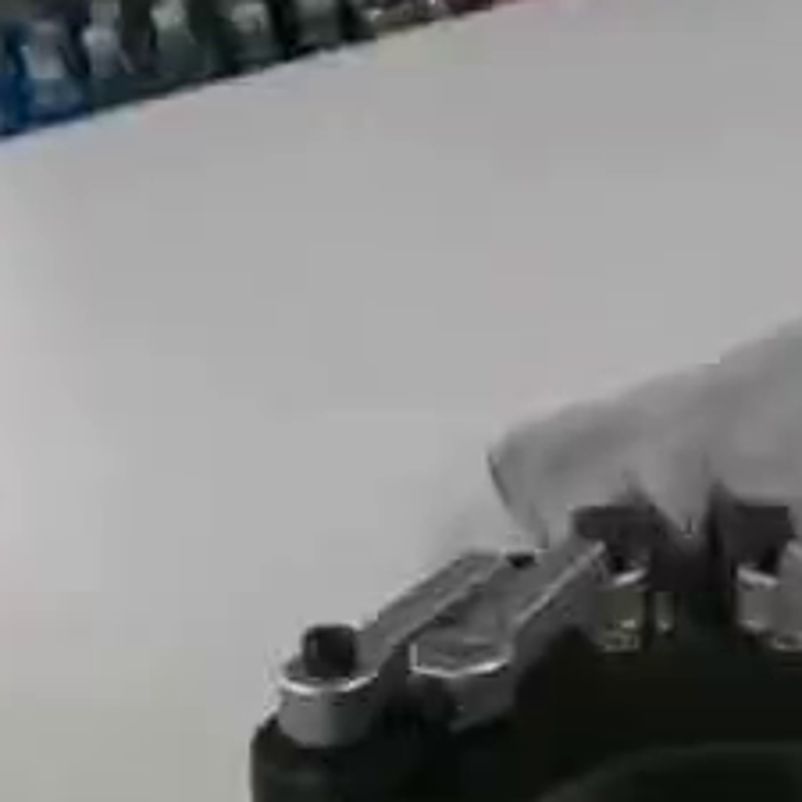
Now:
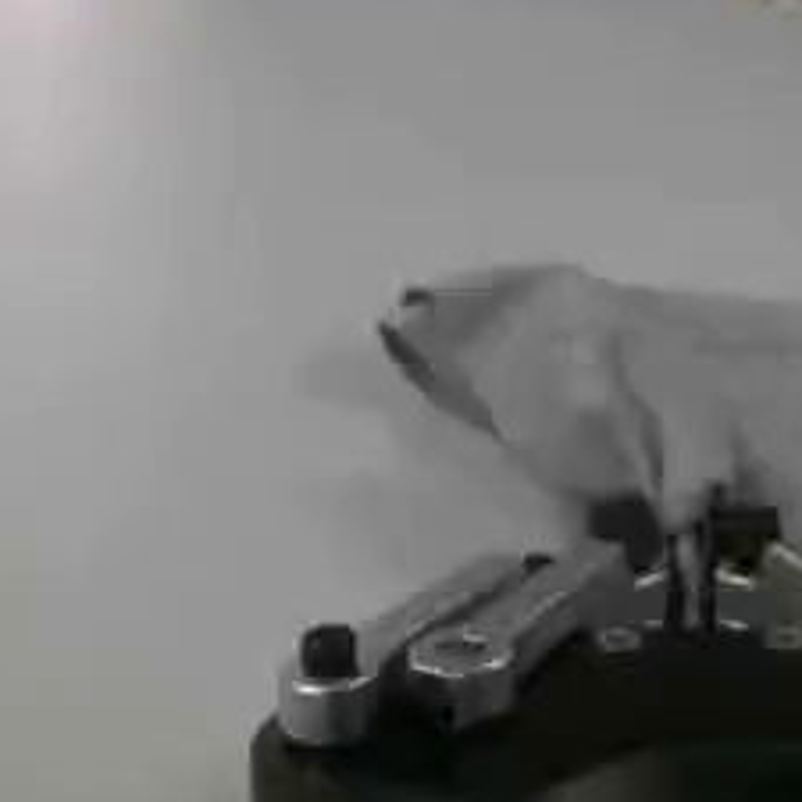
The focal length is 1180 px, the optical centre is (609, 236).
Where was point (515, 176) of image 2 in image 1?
[507, 301]
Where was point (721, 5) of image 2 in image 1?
[573, 14]
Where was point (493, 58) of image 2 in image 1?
[408, 176]
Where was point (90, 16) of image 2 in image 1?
[1, 312]
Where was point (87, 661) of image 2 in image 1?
out of view
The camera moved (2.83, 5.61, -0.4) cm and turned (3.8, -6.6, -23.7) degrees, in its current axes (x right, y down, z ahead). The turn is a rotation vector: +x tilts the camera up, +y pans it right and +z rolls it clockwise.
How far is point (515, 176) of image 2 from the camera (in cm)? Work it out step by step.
In image 1: (507, 301)
Lens distortion: small
Corrected for the turn = (507, 301) rotated by (-3.8, 6.6, 23.7) degrees = (606, 358)
Shift in y = 358 − 176 = 182 px
Pixels from centre = 358 − 236 = 122 px
Depth = (focal length × move down − pixels from centre × move ahead) / shift = (1180 × 5.61 − 122 × (-0.4)) / 182 = (6619.8 − (-48.8)) / 182 = 6668.6 / 182 = 36.6 cm
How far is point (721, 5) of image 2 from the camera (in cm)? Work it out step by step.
In image 1: (573, 14)
Lens distortion: small
Corrected for the turn = (573, 14) rotated by (-3.8, 6.6, 23.7) degrees = (781, 123)
Shift in y = 123 − 5 = 118 px
Pixels from centre = 123 − 236 = -113 px
Depth = (focal length × move down − pixels from centre × move ahead) / shift = (1180 × 5.61 − (-113) × (-0.4)) / 118 = (6619.8 − 45.2) / 118 = 6574.6 / 118 = 55.7 cm
